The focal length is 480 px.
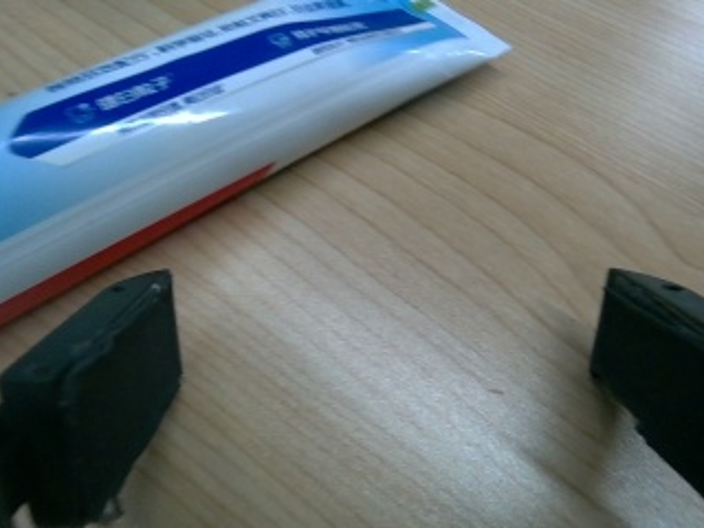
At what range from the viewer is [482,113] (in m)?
0.14

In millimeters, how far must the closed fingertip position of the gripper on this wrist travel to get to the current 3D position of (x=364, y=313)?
7

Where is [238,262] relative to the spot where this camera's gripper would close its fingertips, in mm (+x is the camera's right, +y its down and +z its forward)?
(-33, -9, 0)

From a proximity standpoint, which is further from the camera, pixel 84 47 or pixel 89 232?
pixel 84 47

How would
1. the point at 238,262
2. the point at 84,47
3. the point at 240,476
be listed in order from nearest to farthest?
the point at 240,476
the point at 238,262
the point at 84,47

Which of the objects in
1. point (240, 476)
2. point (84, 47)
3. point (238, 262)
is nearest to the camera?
point (240, 476)

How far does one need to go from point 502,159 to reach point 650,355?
6.7 centimetres

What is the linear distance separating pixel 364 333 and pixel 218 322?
32mm

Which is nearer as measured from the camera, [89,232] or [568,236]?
[89,232]

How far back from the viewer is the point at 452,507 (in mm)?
89

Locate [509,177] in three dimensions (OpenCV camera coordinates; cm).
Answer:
(4.1, -2.2, 12.4)

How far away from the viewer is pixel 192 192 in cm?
10.4

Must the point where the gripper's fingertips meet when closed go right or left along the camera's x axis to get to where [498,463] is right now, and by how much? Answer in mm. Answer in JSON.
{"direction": "right", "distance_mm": 22}

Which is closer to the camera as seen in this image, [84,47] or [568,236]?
[568,236]

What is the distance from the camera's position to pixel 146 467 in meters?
0.09

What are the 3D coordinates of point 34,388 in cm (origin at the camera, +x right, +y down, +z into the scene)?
(-3.8, 1.5, 5.5)

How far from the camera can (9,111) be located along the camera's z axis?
9.2 cm

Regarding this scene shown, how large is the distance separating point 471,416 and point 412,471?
0.02m

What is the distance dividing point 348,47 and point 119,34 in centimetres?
8.3

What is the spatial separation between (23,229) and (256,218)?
0.161 ft

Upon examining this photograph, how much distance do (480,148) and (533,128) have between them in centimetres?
1.7

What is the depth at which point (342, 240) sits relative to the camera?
116 millimetres

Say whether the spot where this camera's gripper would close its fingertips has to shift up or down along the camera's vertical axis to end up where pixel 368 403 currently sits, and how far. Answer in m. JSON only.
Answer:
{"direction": "down", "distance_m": 0.020}

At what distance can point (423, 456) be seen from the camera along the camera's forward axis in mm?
93

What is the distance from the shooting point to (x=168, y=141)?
98 mm

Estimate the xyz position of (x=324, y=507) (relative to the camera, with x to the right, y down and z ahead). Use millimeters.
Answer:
(-5, 46, 89)

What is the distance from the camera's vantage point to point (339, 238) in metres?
0.12
